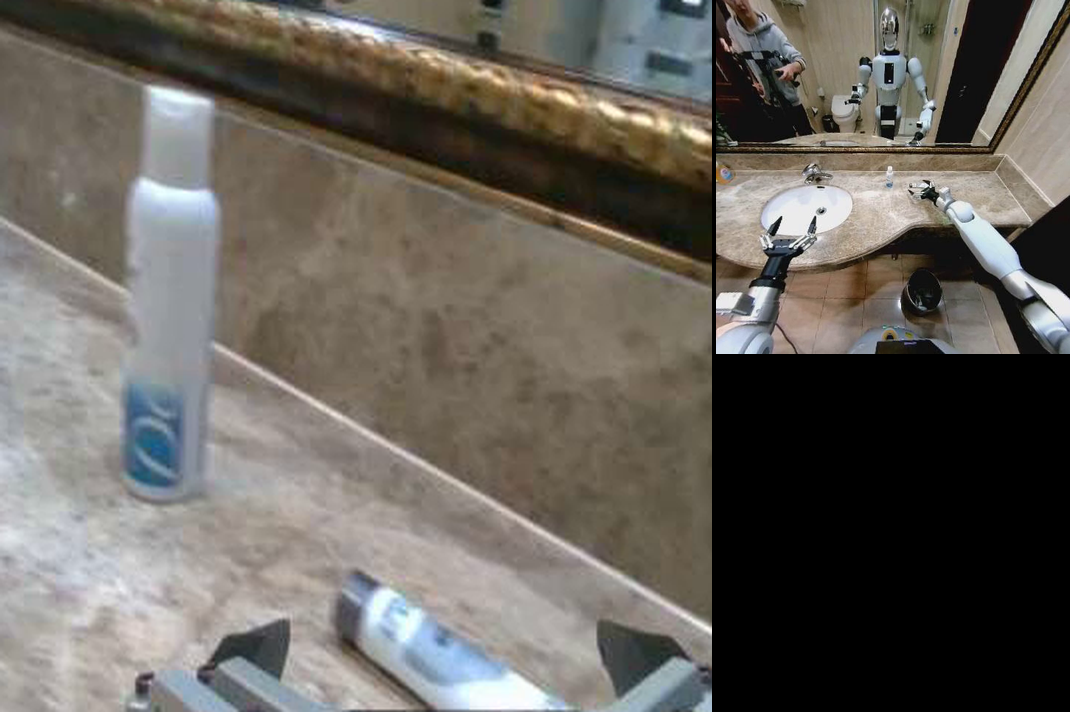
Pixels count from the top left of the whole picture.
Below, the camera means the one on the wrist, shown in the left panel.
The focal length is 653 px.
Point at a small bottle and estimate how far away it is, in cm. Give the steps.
Position in the image: (168, 297)
Edge pixels: (129, 293), (215, 296)
Size in pixels = sqrt((215 - 129)^2 + (296 - 293)^2) = 86 px
Physical size ≈ 3.6 cm
Distance = focal length * physical size / size in pixels = 653 * 3.6 / 86 = 27.3 cm
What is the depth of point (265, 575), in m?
0.286
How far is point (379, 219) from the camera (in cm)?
39.2
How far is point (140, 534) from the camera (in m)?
0.290
